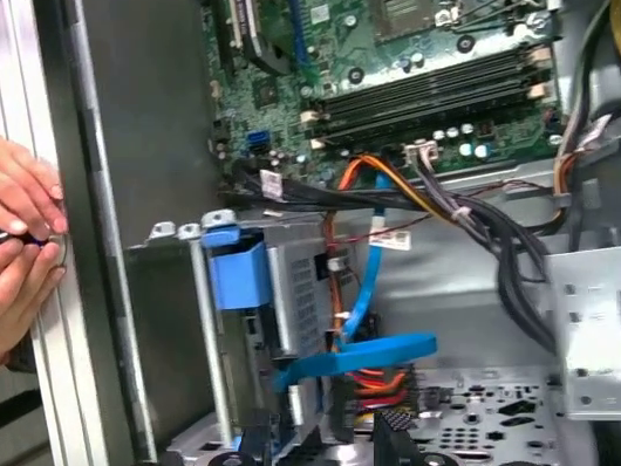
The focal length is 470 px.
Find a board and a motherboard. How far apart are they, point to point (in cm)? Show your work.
Board: pixel (346, 40), depth ≈ 33.3 cm
Motherboard: pixel (340, 62), depth ≈ 33.6 cm
Gap across the image ≈ 1.6 cm
Depth gap = 33.6 - 33.3 = 0.3 cm
Distance = √(gap across the image² + depth gap²) = √(1.6² + 0.3²) = 1.6 cm
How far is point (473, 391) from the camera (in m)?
0.315
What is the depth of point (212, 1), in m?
0.367
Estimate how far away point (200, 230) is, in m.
0.231
